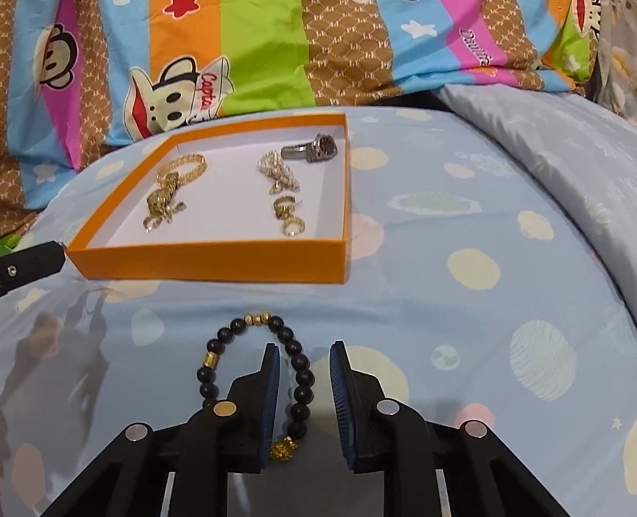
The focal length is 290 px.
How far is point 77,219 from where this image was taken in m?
0.26

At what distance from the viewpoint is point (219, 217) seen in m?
0.22

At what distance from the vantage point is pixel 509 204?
0.20 meters

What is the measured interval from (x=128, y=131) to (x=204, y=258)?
468 millimetres

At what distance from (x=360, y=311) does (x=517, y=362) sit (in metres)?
0.09

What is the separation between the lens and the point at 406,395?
0.373 ft

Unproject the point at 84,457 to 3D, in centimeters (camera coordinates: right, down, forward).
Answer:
(-12.4, 10.4, 8.9)

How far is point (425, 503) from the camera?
0.133 feet

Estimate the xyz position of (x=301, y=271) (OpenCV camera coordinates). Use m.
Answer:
(-0.009, 0.007, 0.154)

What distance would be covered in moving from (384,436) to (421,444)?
0.01 m

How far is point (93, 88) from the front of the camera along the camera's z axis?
0.41 m

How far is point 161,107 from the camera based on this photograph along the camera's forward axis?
1.347ft

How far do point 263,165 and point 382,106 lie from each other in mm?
277

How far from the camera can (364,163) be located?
0.26 metres

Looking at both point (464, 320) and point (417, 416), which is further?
point (464, 320)

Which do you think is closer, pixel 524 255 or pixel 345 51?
pixel 524 255

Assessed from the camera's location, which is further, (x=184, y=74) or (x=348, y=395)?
(x=184, y=74)
